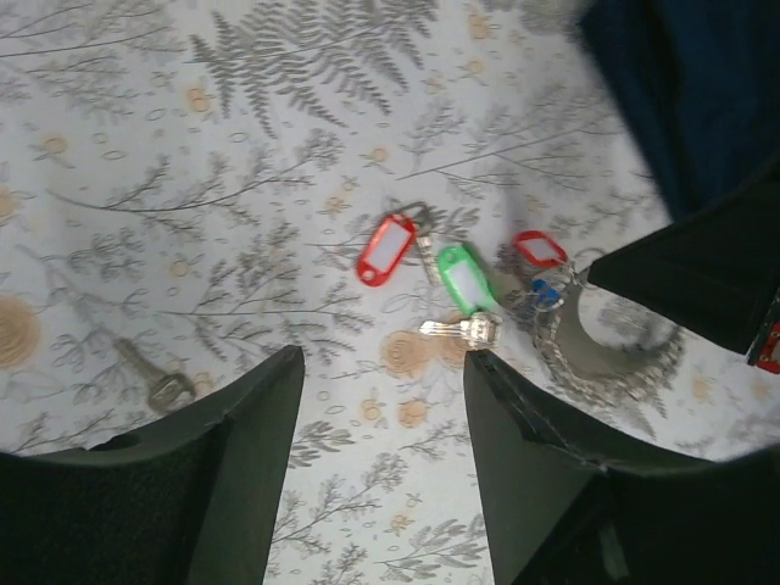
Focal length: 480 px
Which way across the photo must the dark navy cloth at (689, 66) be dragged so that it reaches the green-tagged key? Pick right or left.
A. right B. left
B

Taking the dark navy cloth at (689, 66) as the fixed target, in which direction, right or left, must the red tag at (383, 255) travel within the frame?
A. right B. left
A

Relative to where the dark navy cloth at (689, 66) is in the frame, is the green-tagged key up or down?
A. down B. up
A

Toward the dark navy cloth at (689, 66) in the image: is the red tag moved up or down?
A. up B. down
A

